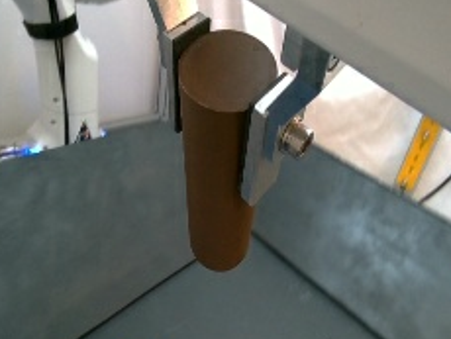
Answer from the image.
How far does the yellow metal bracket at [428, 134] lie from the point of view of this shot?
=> Approximately 593 mm
